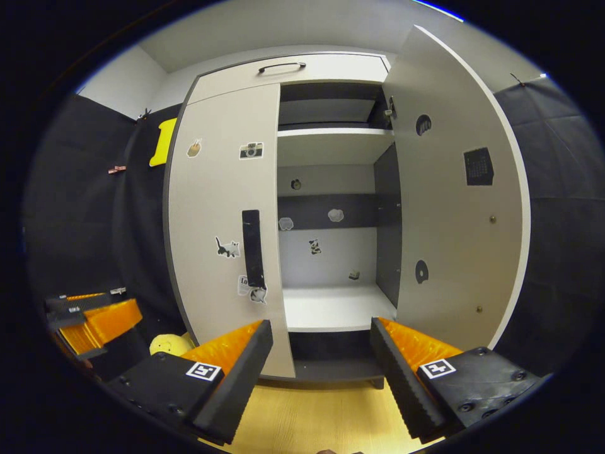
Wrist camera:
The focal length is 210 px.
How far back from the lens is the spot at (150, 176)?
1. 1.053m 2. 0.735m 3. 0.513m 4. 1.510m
2

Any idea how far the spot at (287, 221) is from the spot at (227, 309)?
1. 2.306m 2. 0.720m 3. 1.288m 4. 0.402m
4

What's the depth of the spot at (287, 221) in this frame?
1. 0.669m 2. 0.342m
1

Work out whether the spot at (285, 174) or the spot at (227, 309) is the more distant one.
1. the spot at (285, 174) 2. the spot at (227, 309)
1

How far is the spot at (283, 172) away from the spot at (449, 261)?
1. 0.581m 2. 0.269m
1

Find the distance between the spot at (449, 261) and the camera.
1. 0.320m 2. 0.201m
2

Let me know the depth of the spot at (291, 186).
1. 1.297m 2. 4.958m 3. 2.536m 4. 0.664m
4

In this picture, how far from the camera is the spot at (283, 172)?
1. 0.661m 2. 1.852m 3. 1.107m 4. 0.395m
1

